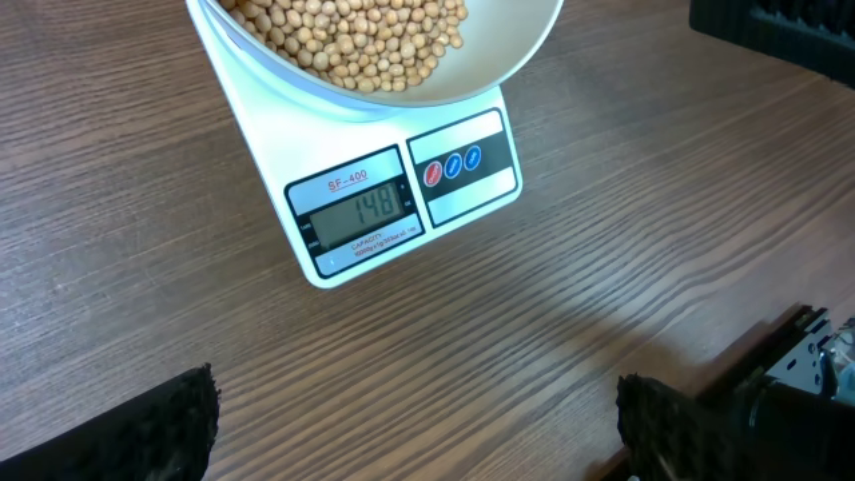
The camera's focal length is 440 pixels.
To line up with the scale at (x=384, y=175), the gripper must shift left.
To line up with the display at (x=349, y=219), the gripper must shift left.
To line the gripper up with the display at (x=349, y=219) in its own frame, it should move 44 mm to the left and 23 mm down.
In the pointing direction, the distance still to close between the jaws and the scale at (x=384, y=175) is 165 mm.
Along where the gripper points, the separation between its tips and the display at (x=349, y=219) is 150 mm.
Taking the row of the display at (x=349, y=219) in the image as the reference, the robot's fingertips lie below it.
